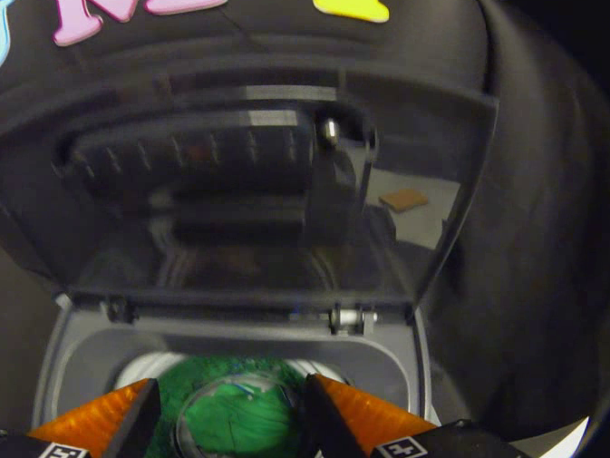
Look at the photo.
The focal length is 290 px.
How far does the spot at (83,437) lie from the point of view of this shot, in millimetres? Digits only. 54
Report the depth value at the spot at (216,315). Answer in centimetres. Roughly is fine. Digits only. 28
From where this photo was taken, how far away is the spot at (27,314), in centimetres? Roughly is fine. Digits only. 20
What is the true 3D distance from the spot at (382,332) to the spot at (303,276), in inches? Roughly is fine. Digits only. 5
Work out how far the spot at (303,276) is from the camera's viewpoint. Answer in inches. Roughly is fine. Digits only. 10
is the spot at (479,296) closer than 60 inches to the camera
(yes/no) Yes
